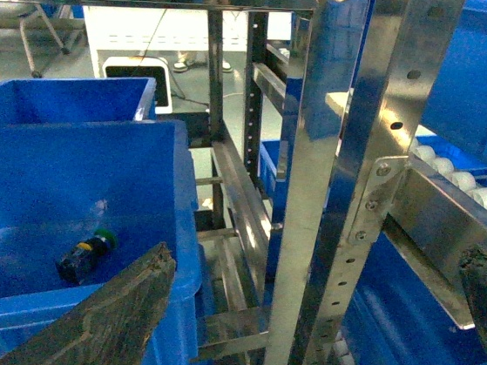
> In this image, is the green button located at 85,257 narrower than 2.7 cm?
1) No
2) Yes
1) No
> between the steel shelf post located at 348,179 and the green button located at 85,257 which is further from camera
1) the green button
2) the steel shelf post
1) the green button
